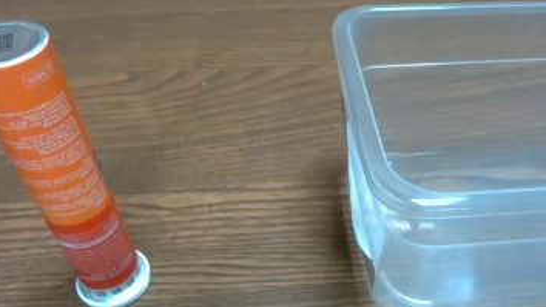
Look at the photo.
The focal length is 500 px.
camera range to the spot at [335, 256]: 26 cm
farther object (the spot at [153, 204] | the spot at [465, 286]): The spot at [153, 204]
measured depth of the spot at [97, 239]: 22 cm
